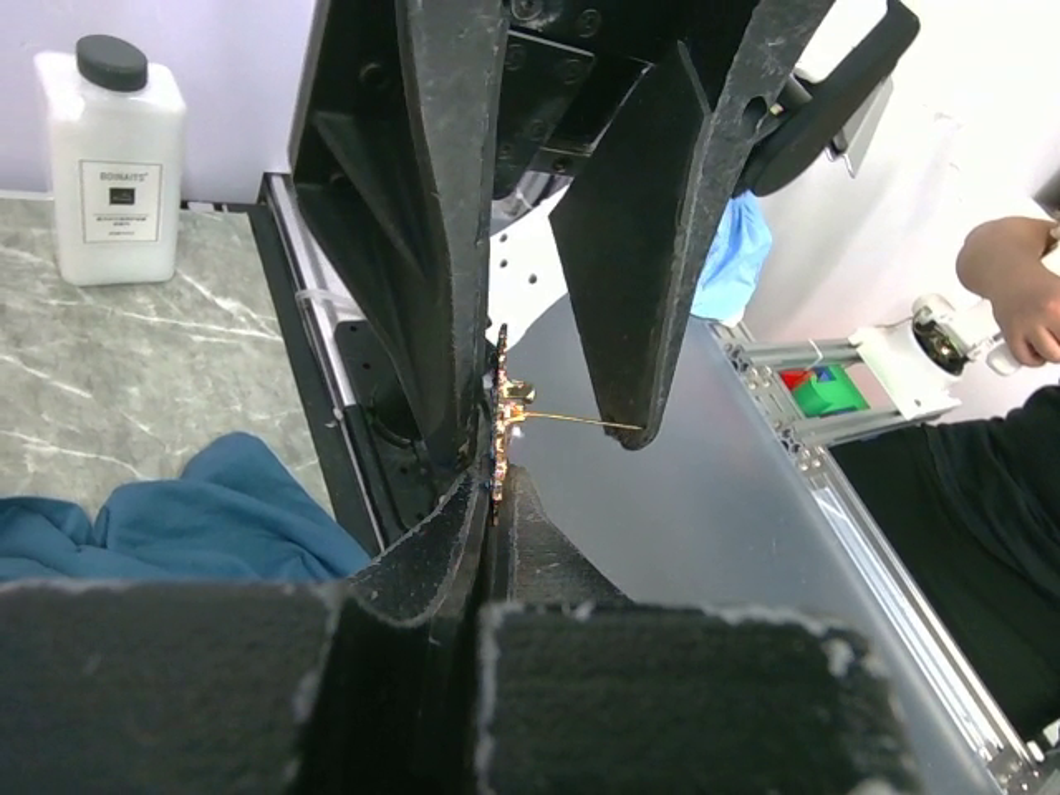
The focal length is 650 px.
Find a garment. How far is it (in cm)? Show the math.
Pixel: (963, 496)
Edges: (948, 426), (1034, 732)
Size in the image = sqrt((1034 - 948)^2 + (732 - 426)^2) = 318 px
True size ≈ 41.8 cm
Distance from the camera = focal length * true size / size in the image = 650 * 41.8 / 318 = 85.4 cm
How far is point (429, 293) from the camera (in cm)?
12.8
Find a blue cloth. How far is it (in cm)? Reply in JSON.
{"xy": [234, 520], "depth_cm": 41.1}
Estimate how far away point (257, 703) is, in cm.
3.1
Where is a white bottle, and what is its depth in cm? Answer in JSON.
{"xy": [116, 106], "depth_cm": 38.2}
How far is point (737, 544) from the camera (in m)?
0.637
